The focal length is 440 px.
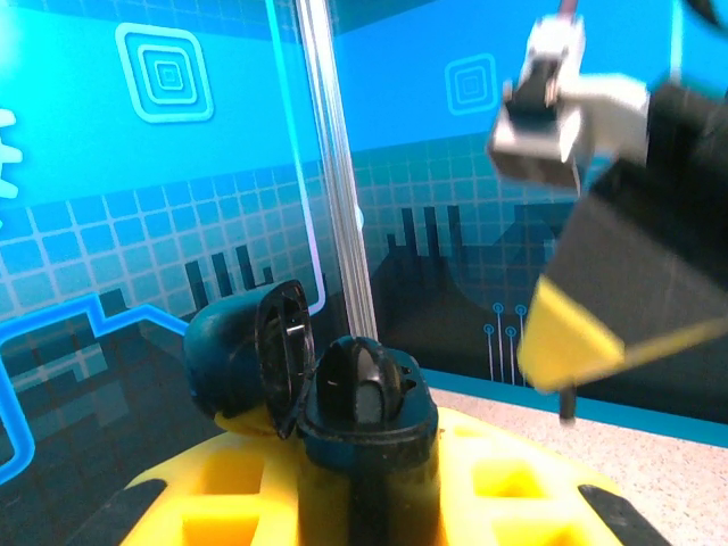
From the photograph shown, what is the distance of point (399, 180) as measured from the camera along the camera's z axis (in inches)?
29.61

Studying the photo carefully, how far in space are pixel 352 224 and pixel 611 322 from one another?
2.256ft

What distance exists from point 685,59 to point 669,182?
1.566 ft

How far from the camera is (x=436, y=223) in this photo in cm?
73.7

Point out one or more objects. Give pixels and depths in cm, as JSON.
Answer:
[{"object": "black charging case", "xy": [364, 398], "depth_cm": 6.9}]

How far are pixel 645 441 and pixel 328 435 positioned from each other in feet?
2.087

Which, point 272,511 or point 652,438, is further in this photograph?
point 652,438

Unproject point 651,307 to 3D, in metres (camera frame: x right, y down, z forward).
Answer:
(0.091, 0.011, 0.138)

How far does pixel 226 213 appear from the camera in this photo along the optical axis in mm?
642

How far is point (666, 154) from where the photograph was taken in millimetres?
146

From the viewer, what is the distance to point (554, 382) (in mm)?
163

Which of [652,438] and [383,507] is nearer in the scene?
[383,507]

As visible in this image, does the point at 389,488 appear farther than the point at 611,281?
No

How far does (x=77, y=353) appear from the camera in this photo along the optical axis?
491 mm

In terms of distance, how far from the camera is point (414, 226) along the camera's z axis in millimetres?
763

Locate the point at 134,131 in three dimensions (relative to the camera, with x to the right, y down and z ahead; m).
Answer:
(-0.279, -0.172, 0.535)

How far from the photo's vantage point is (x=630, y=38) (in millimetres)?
513

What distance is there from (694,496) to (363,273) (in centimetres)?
56.8
